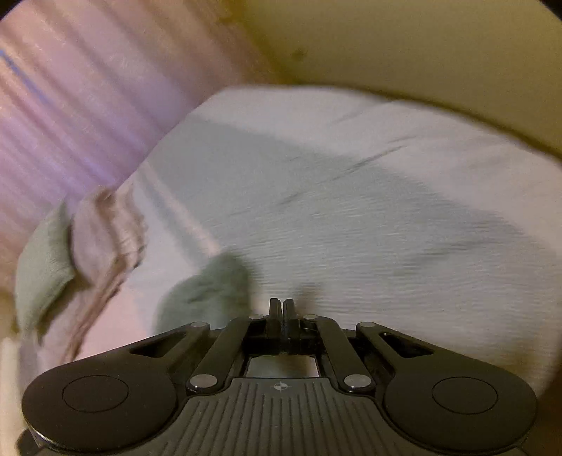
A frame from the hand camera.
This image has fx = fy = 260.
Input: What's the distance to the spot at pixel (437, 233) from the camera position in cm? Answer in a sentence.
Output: The depth is 24.6 cm.
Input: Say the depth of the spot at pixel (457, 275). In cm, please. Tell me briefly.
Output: About 21.3 cm from the camera.
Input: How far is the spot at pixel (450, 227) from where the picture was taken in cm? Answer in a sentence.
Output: The camera is 23.9 cm from the spot at pixel (450, 227).
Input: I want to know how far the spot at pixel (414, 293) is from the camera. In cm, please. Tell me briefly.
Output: 23.5 cm or so.
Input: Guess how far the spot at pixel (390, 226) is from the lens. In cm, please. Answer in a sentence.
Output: The depth is 28.9 cm.
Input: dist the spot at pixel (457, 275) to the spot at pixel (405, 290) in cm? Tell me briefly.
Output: approx 5.9 cm
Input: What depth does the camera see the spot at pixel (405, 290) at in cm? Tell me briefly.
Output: 24.3 cm from the camera.
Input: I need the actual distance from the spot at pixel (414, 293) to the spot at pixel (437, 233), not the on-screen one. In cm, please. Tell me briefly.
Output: Straight line: 7.3 cm.
